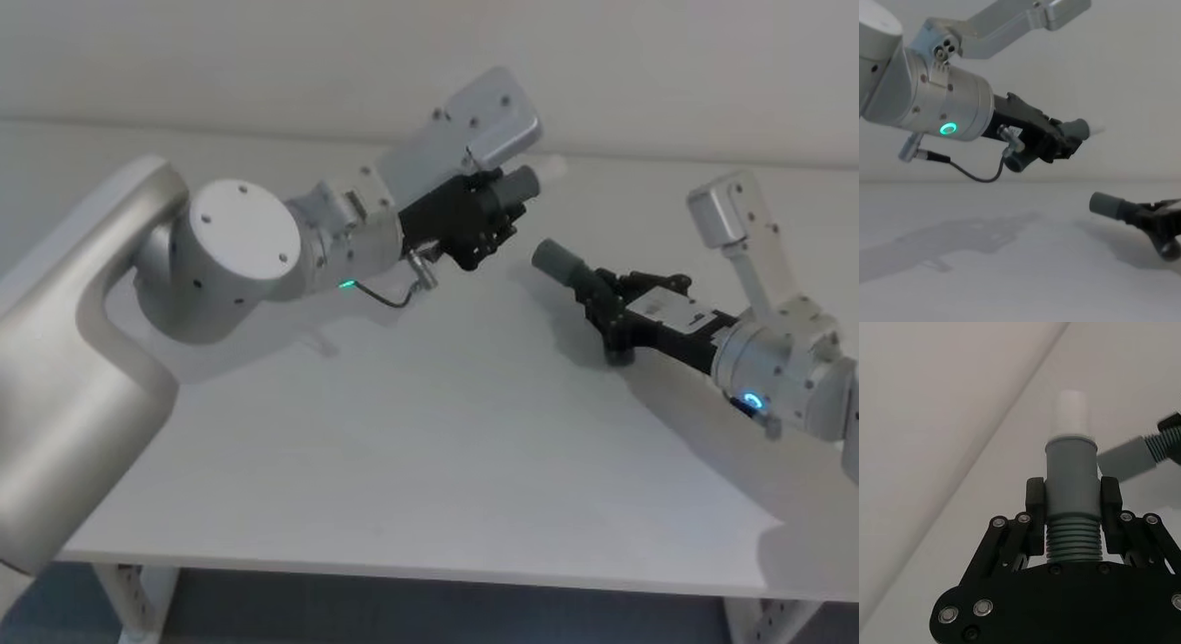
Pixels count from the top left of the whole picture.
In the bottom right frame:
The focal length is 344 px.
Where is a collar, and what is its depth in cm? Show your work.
Pixel: (1071, 468)
Edge pixels: (1047, 477), (1097, 475)
Size in pixels = √((1097 − 1047)² + (477 − 475)²) = 50 px
Real size ≈ 2.3 cm
Distance from the camera = focal length × real size ÷ size in pixels = 344 × 2.3 ÷ 50 = 15.8 cm
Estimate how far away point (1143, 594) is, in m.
0.102
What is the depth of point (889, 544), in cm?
34.3
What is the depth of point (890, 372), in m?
0.310
